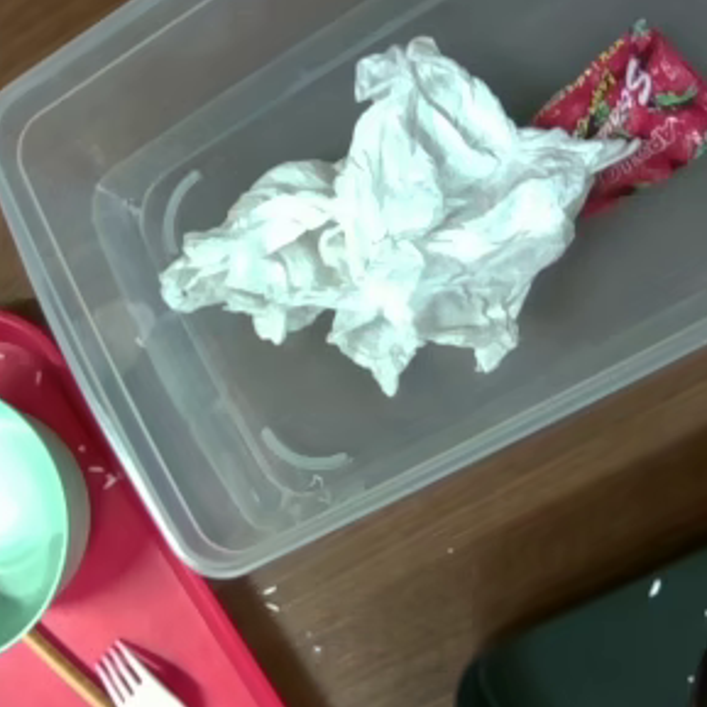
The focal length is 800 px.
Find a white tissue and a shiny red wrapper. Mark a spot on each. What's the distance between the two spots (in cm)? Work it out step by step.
White tissue: pixel (404, 236), depth ≈ 30.5 cm
Shiny red wrapper: pixel (639, 99), depth ≈ 30.7 cm
Gap across the image ≈ 10.7 cm
Depth gap = 30.7 - 30.5 = 0.2 cm
Total distance = √(gap across the image² + depth gap²) = √(10.7² + 0.2²) = 10.7 cm
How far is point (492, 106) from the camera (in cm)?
30.5
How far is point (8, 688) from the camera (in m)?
0.38
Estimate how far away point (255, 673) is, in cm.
34.1
